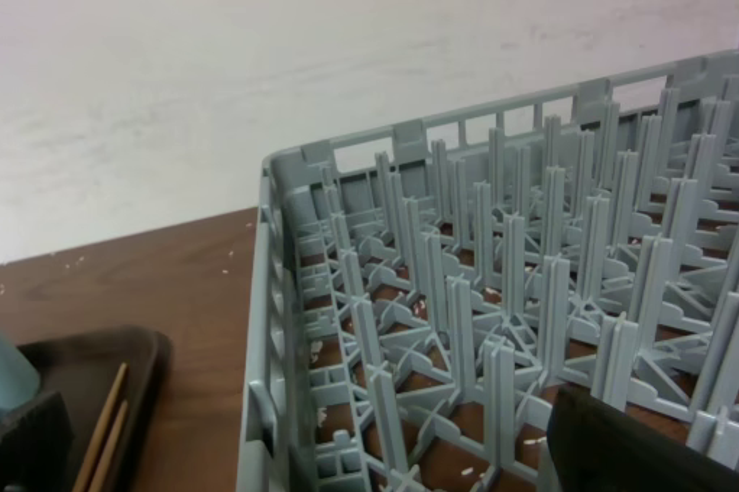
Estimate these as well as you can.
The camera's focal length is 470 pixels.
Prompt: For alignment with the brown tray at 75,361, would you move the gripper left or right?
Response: Left

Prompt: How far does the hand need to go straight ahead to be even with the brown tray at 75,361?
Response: Around 25.9cm

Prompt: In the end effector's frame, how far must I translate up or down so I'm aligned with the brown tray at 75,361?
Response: Down 17.9cm

